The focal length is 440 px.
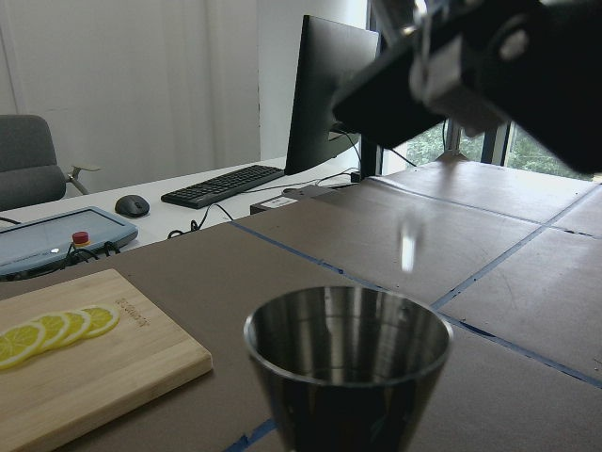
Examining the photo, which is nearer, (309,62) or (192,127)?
(309,62)

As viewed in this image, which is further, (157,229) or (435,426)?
(157,229)

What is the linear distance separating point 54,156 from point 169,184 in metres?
1.125

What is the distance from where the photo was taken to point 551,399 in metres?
0.376

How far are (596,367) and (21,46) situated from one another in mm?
2519

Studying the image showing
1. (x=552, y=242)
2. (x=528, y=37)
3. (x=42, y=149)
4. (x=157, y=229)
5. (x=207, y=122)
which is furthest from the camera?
(x=207, y=122)

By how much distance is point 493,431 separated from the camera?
344 millimetres

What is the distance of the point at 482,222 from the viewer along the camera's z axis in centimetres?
78.5

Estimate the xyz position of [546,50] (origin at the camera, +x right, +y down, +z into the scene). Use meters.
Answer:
(0.078, -0.057, 0.139)

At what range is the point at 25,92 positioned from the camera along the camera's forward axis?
7.001 feet

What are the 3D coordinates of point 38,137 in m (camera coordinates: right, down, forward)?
(-1.248, -0.433, 2.065)

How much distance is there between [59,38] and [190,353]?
2345 millimetres

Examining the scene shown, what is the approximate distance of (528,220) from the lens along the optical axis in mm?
799

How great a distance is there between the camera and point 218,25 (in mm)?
2315

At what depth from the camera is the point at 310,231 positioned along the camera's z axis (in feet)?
2.422

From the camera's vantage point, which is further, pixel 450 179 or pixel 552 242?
pixel 450 179

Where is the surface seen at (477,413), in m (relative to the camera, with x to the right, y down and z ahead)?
(0.145, 0.153, 0.360)

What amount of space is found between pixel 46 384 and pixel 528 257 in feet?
2.051

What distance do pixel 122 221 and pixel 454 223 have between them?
695 mm

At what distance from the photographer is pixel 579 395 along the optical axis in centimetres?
38.1

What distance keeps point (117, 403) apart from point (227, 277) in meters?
0.249

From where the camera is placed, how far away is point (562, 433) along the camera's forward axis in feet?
1.119

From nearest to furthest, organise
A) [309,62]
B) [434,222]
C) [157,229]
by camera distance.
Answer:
[434,222]
[309,62]
[157,229]
